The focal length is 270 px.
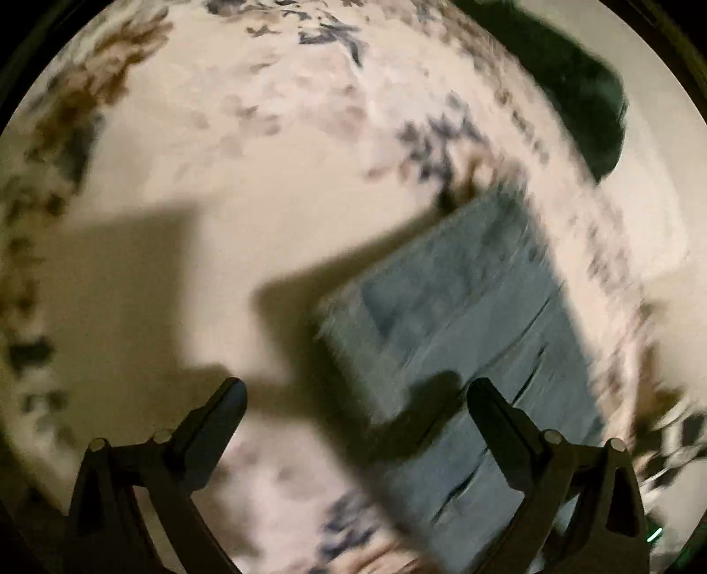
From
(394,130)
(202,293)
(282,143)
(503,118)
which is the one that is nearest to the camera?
(202,293)

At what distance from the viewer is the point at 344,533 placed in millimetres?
106

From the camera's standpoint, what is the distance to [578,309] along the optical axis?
23.8cm

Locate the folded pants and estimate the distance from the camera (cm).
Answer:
(477, 318), 13.6 cm

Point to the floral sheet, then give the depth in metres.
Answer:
[264,154], 0.122 metres

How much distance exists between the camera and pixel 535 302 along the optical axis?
0.16 meters

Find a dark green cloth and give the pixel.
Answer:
[583, 84]

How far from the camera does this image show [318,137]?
13.7cm

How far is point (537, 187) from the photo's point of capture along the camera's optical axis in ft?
0.78

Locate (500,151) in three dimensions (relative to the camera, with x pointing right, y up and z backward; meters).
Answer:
(0.142, 0.147, -0.212)

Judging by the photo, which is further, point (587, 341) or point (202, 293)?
point (587, 341)

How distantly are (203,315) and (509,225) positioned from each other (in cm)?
18.8

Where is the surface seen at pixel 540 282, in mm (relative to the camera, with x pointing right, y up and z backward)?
(135, 14, -168)

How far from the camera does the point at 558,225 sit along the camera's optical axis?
0.806 ft

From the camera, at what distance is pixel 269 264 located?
11.6 cm

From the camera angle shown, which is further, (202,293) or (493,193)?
(493,193)

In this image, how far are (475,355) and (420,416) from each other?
44 millimetres

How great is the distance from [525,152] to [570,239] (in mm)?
122

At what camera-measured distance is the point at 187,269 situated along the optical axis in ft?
0.33

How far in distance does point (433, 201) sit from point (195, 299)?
0.15 metres
